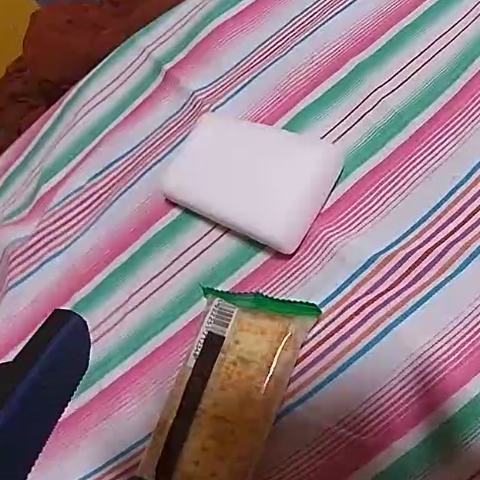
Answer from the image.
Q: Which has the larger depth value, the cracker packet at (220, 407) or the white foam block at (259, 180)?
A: The white foam block.
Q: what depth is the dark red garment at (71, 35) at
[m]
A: 0.398 metres.
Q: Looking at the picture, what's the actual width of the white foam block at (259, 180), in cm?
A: 5.8 centimetres.
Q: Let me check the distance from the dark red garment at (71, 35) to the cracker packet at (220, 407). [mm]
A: 358 millimetres.
